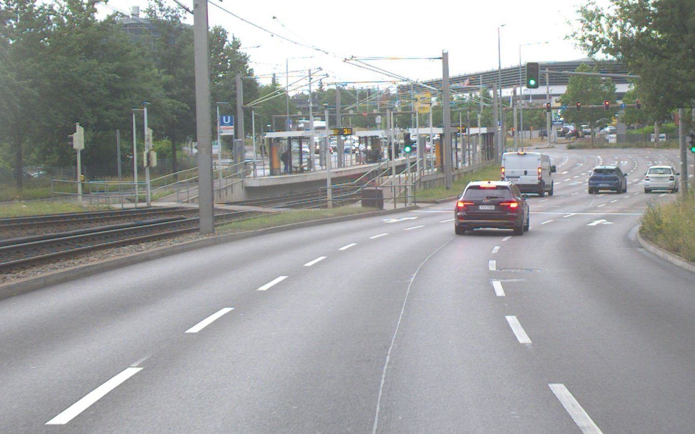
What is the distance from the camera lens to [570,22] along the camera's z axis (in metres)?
39.1

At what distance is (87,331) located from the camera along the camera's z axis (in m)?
15.9

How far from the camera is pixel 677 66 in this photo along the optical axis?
3575 cm

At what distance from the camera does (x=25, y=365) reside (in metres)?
13.1

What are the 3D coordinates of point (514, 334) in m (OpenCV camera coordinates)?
(1.64, 1.15, 15.68)

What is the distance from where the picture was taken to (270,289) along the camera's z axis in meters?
21.7

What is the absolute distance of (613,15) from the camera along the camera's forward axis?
1465 inches

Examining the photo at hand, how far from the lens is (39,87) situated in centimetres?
7979

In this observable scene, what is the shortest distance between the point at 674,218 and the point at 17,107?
4836 cm

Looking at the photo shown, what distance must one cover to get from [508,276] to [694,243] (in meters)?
8.20

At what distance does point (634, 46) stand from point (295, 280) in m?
15.7

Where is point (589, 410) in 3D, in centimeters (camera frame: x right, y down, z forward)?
(162, 129, 1071)

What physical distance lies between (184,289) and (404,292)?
3.01 meters

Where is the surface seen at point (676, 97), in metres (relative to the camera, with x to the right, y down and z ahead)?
(7.39, -2.66, 35.83)

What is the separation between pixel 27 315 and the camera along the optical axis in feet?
57.1

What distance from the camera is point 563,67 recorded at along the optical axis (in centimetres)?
6334

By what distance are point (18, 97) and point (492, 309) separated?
62277 mm
